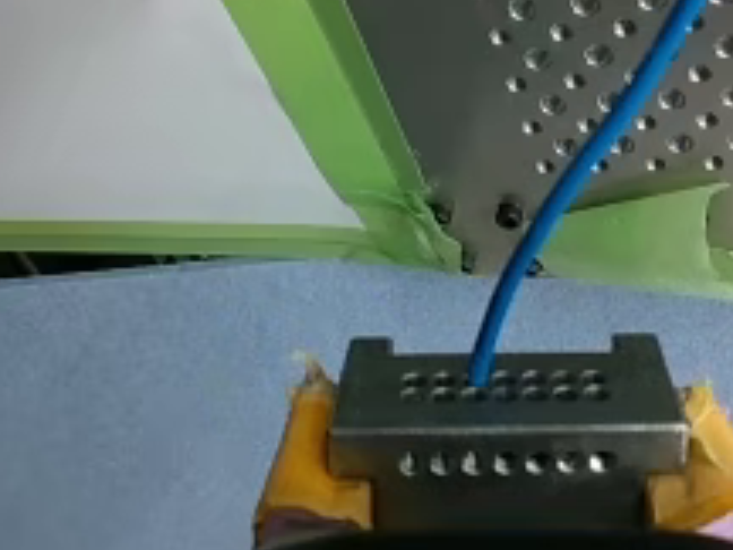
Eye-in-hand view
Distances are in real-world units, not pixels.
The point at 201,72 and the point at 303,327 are 0.16 metres apart.
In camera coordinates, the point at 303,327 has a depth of 0.51 metres.
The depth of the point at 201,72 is 0.38 metres.
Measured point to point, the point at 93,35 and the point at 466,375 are 0.30 metres apart.
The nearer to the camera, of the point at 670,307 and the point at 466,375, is the point at 466,375.
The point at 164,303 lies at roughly 0.52 metres from the camera.
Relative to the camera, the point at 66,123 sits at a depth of 0.44 metres.
